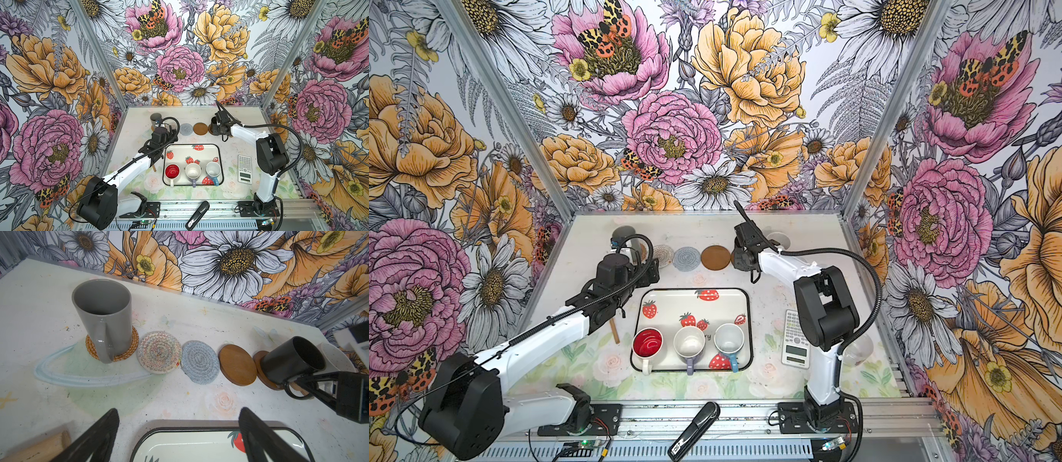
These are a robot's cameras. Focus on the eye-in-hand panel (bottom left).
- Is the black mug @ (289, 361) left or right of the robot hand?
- right
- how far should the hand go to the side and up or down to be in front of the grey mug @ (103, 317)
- 104 mm to the left and 36 mm up
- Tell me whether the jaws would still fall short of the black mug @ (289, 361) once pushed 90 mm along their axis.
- yep
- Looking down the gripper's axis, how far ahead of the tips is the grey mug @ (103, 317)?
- 117 mm
